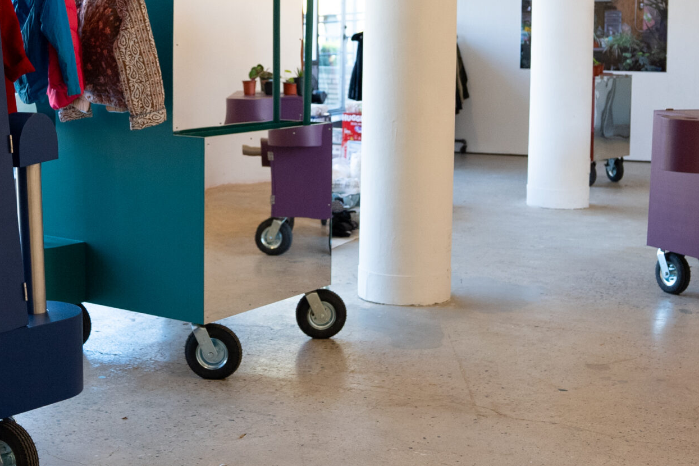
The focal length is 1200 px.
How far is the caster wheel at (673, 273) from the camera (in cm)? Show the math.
Endpoints: (672, 252), (672, 294)
Physical span ≈ 21.5 cm
Span in pixels = 294 - 252 = 42 px
Distance from the camera = focal length · physical span / span in pixels = 1200 · 21.5 / 42 = 614.3 cm
